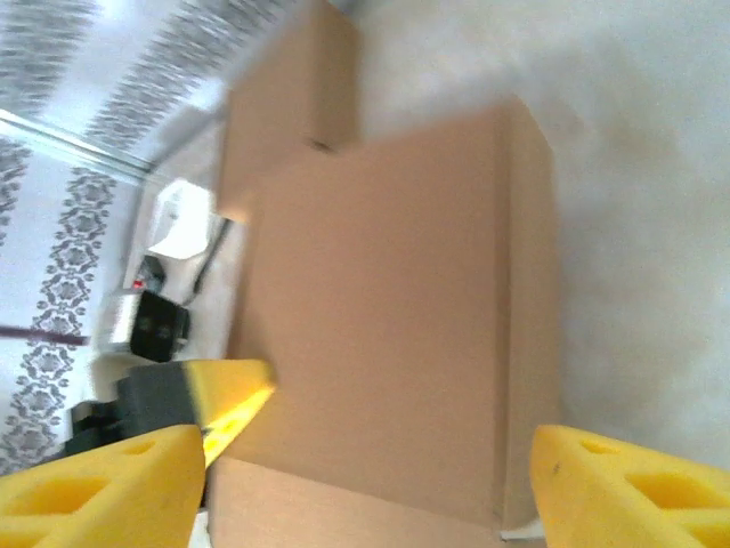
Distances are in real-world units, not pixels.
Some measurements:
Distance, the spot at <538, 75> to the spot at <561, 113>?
Around 3.5 cm
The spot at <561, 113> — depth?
Around 25.8 cm
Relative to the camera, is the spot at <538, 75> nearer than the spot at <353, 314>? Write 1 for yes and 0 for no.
0
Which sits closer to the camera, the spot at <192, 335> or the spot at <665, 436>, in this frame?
The spot at <665, 436>
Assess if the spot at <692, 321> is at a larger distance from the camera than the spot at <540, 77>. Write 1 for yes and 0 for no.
0
